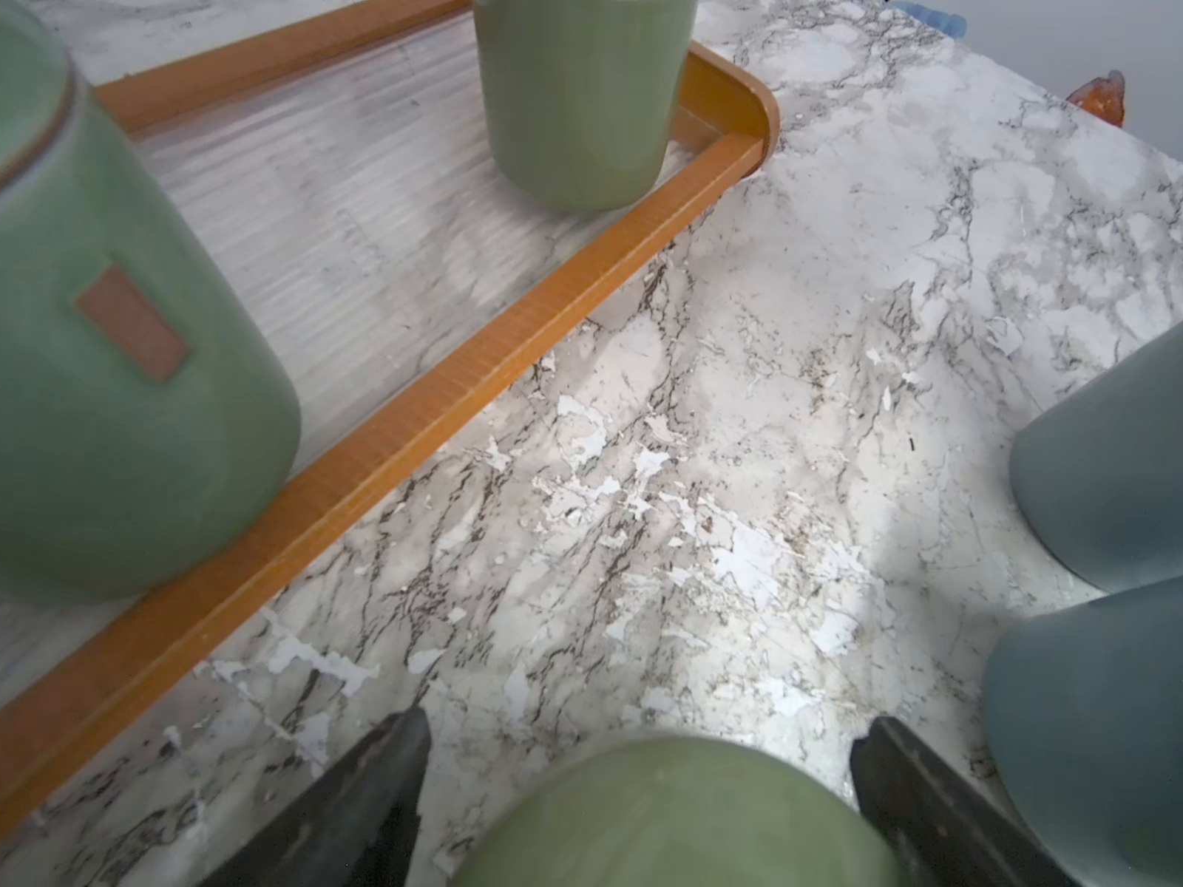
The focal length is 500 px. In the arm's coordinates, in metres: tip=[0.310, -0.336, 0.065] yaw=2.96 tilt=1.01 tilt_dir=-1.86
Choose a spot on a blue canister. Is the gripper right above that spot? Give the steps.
Blue canister: pixel (1178, 472)
Going straight down, the gripper lands at: (602, 744)
Offset right in the picture ~ 0.178 m
Offset up in the picture ~ 0.070 m
Picture right, in the arm's axes = (cos(yaw), sin(yaw)) = (cos(2.96), sin(2.96)) = (-0.984, 0.181)
Picture up, in the arm's axes = (-sin(yaw), cos(yaw)) = (-0.181, -0.984)
Move = offset right * picture right + offset up * picture up = 0.178 * (-0.984, 0.181) + 0.070 * (-0.181, -0.984) = (-0.188, -0.037) m
New position = tip + move = (0.310, -0.336) + (-0.188, -0.037) = (0.122, -0.373) m
Distance to move = sqrt((-0.188)**2 + (-0.037)**2) = 0.192 m
Lined up (within 0.02 m)? 0.192 >= 0.02, so no
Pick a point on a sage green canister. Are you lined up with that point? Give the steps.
Sage green canister: pixel (581, 63)
Going straight down, the gripper lands at: (602, 744)
Offset right in the picture ~ -0.022 m
Offset up in the picture ~ 0.161 m
Picture right, in the arm's axes = (cos(yaw), sin(yaw)) = (cos(2.96), sin(2.96)) = (-0.984, 0.181)
Picture up, in the arm's axes = (-sin(yaw), cos(yaw)) = (-0.181, -0.984)
Move = offset right * picture right + offset up * picture up = -0.022 * (-0.984, 0.181) + 0.161 * (-0.181, -0.984) = (-0.007, -0.162) m
New position = tip + move = (0.310, -0.336) + (-0.007, -0.162) = (0.303, -0.498) m
Distance to move = sqrt((-0.007)**2 + (-0.162)**2) = 0.162 m
Lined up (within 0.02 m)? 0.162 >= 0.02, so no
